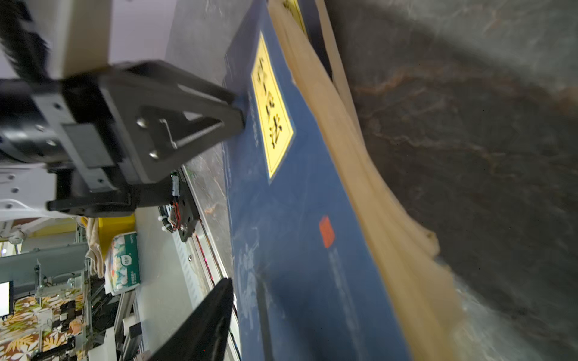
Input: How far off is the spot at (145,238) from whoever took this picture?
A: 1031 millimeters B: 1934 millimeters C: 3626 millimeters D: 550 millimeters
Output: D
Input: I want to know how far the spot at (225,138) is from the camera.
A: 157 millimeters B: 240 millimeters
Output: A
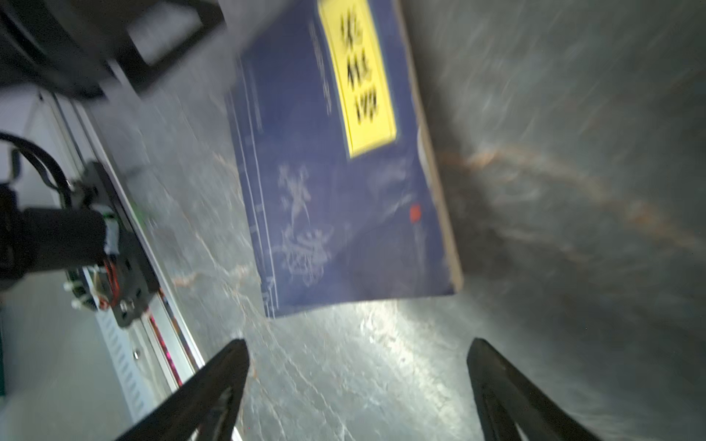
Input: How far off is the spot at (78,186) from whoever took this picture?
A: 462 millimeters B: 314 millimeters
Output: B
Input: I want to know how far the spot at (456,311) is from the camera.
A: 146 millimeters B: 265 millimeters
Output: A
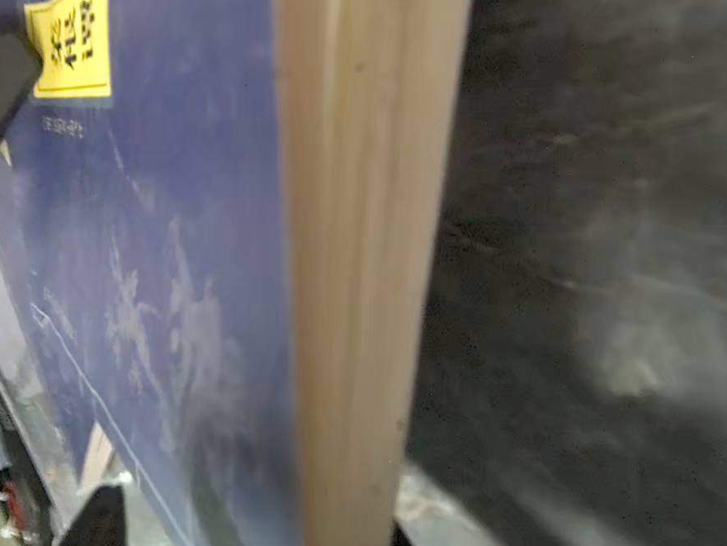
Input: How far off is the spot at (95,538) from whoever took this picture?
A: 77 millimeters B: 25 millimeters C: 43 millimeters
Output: A
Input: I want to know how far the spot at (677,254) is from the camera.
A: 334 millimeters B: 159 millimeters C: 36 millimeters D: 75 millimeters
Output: D
